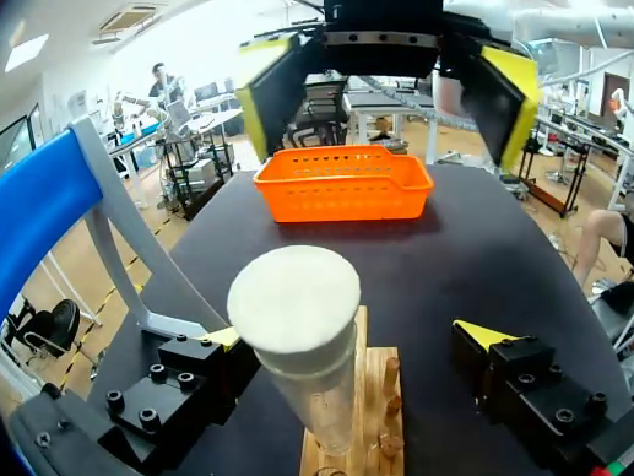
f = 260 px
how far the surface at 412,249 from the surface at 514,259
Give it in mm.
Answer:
166
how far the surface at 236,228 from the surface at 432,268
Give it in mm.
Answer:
343
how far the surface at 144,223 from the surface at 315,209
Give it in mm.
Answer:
287
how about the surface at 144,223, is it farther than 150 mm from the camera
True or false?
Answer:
true
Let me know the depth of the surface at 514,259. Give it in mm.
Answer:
312
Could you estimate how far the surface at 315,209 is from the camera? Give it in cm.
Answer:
43.1
